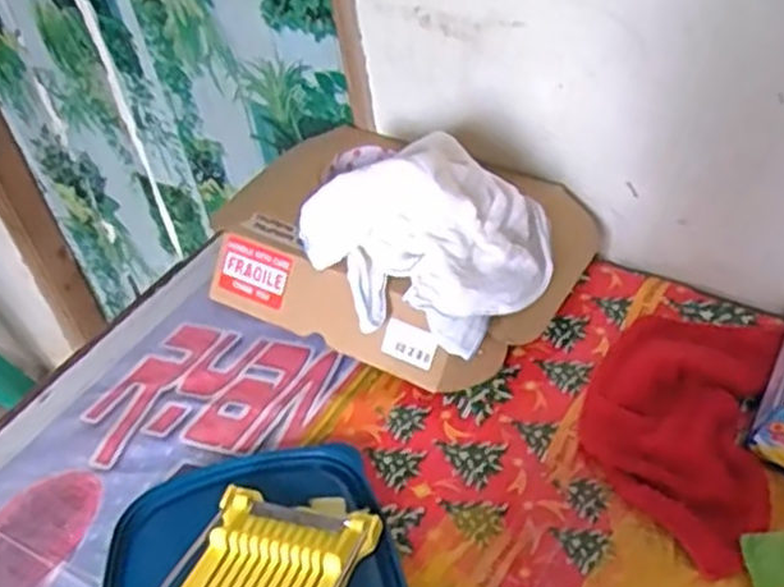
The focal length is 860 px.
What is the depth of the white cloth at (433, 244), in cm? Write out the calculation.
Edge pixels: (335, 158), (526, 308)
Physical span ≈ 21.0 cm
Apparent span = √((526 - 335)² + (308 - 158)²) = 243 px
Depth = focal length · physical span / apparent span = 860 · 21.0 / 243 = 74.3 cm
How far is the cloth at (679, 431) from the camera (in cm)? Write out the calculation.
Edge pixels: (706, 323), (706, 576)
Physical span ≈ 20.6 cm
Apparent span = 576 - 323 = 253 px
Depth = focal length · physical span / apparent span = 860 · 20.6 / 253 = 70.0 cm
